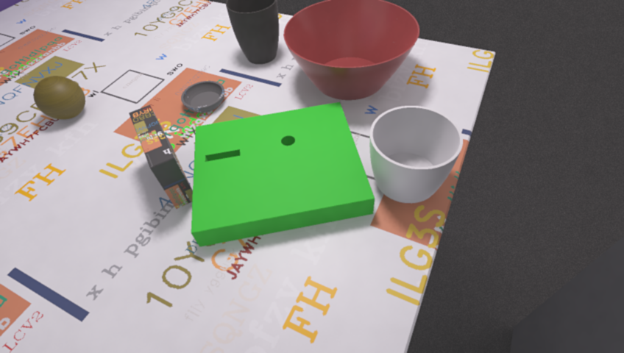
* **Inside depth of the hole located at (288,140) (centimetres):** 1.4
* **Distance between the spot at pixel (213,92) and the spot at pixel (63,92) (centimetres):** 18.3
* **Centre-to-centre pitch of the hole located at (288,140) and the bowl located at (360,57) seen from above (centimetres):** 16.6
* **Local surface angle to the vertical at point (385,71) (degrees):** 24
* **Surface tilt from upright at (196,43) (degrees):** 90
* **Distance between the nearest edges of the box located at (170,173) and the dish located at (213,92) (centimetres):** 6.0
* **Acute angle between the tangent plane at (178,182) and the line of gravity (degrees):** 0
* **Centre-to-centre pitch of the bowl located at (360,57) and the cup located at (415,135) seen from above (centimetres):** 19.2
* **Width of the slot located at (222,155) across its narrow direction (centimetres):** 1.0
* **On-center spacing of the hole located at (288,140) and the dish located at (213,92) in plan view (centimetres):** 16.4
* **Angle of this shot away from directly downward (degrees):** 39
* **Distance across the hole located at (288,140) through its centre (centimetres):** 1.6
